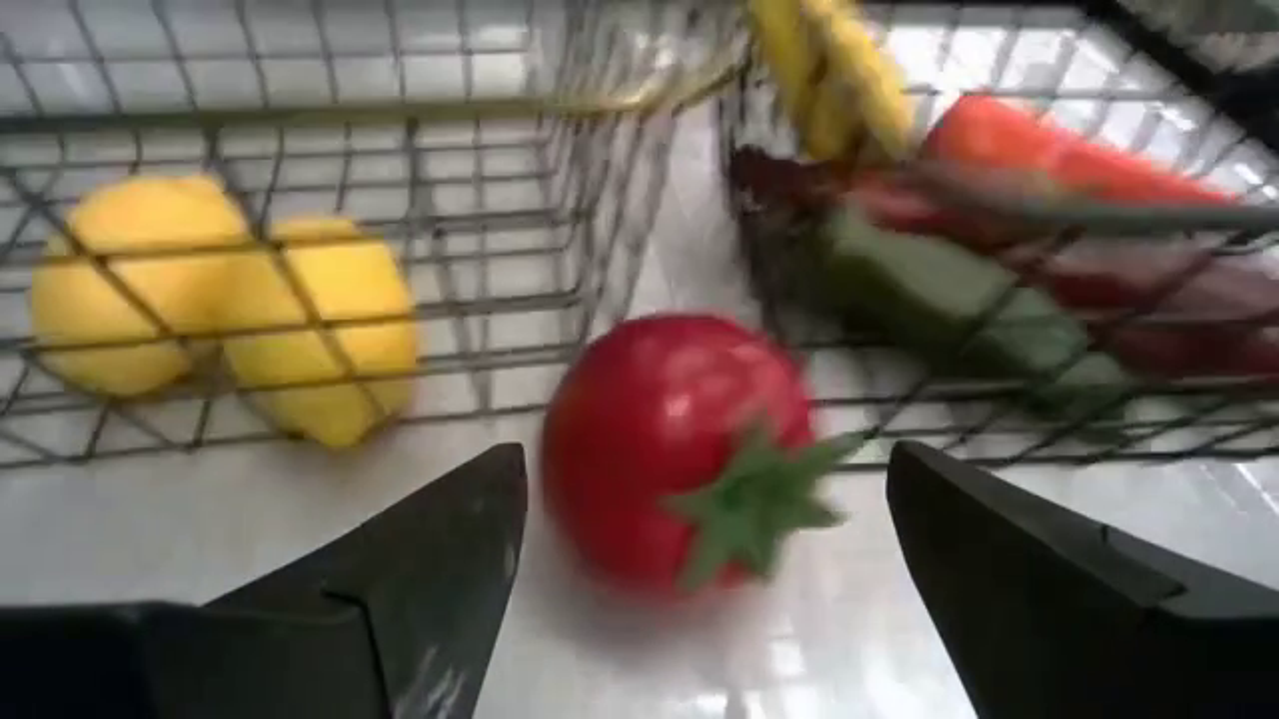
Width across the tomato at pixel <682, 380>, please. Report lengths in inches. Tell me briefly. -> A gripper closing on the tomato at pixel <682, 380> needs an opening of about 2.5 inches.
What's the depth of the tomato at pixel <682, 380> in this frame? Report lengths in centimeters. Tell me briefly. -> The distance from the camera to the tomato at pixel <682, 380> is 13.9 centimeters.
